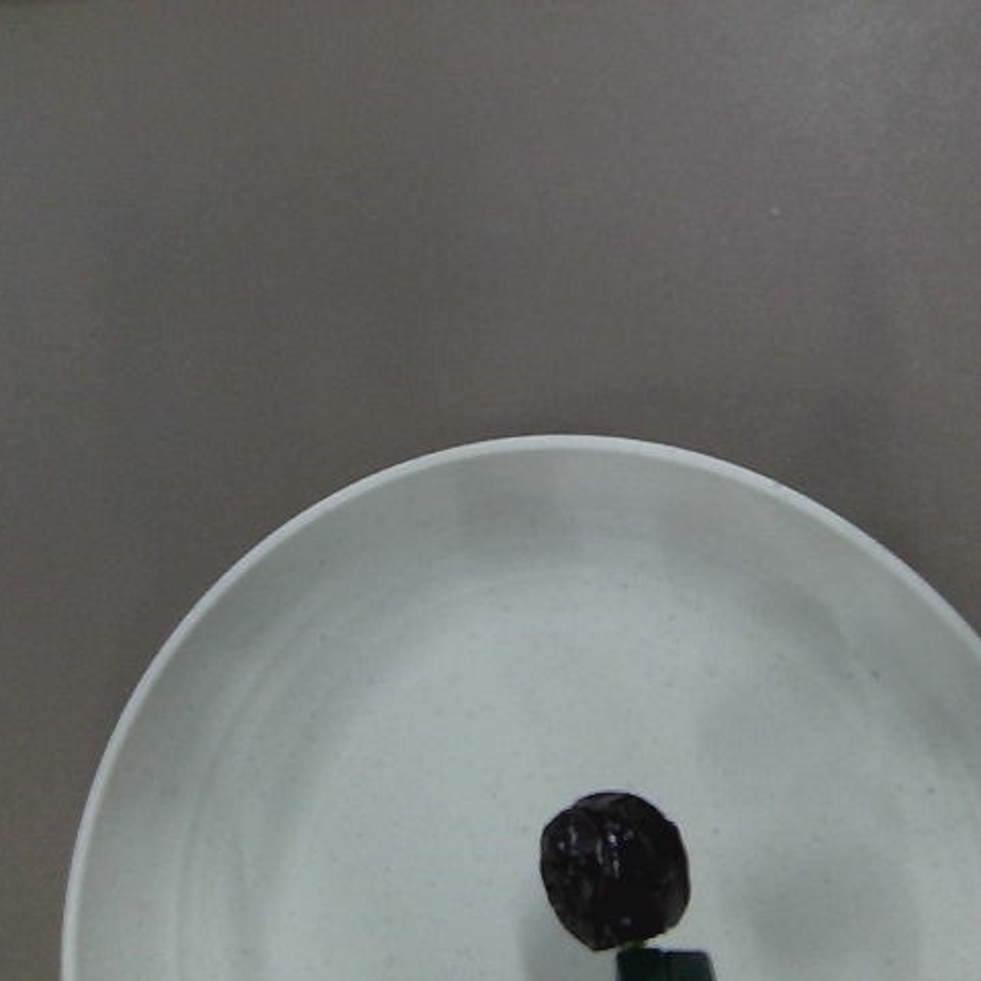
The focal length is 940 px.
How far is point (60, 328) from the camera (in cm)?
24.2
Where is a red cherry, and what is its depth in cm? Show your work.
Location: (616, 869)
Edge pixels: (547, 891), (683, 846)
Size in the image = √((683 - 547)² + (891 - 846)²) = 143 px
True size ≈ 2.5 cm
Distance = focal length · true size / size in the image = 940 · 2.5 / 143 = 16.4 cm
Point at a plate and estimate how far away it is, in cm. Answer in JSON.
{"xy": [332, 675], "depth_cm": 20.8}
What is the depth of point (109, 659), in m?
0.227
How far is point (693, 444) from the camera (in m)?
0.218
